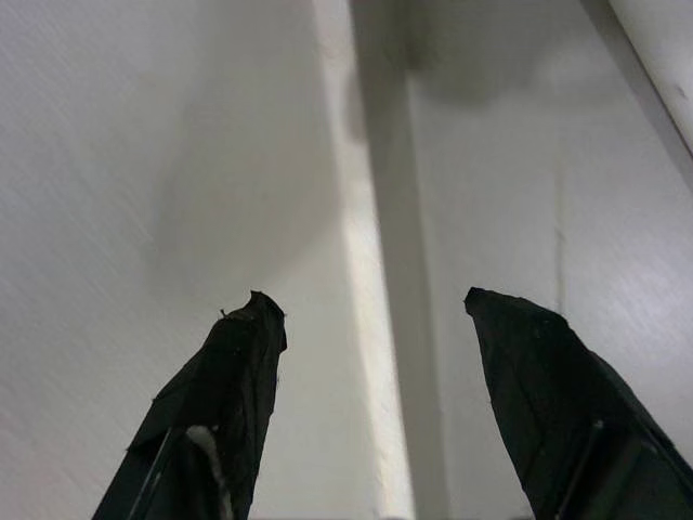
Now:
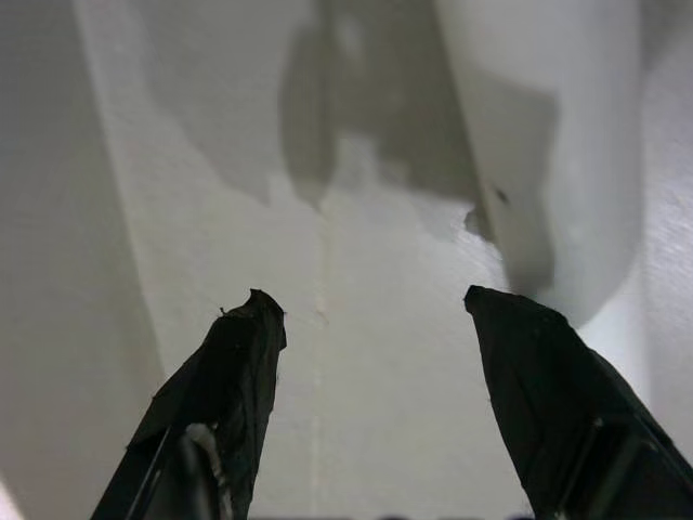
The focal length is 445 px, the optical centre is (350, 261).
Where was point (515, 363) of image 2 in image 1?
on the gripper
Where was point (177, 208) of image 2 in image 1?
[459, 187]
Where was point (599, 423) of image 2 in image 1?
on the gripper
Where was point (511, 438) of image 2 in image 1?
on the gripper
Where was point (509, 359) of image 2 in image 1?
on the gripper
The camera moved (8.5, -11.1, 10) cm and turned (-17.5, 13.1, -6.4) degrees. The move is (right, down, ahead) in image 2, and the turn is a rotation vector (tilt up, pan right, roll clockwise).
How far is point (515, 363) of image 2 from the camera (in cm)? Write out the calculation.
In image 1: it moves with the camera, so can't triangulate
Depth by eye ≈ 8.1 cm
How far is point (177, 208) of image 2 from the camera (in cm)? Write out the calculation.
In image 1: (459, 187)
Lens distortion: small
Without the rotation = (459, 187) rotated by (17.5, -13.1, 6.4) degrees = (376, 48)
Disparity in x = 376 - 177 = 199 px
Pixels from centre = 376 - 350 = 26 px
Depth = (focal length * move right - pixels from centre * move ahead) / disparity = (445 * 8.5 - 26 * 10) / 199 = (3782.5 - 260) / 199 = 3522.5 / 199 = 17.7 cm
